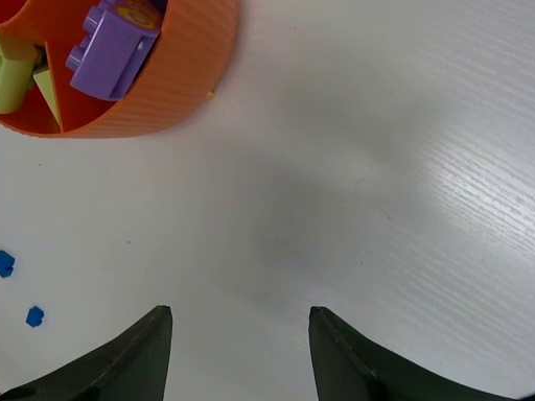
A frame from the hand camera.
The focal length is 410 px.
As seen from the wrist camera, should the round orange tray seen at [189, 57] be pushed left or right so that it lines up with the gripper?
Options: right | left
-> right
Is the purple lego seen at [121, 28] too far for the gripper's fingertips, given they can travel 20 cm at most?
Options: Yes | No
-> No
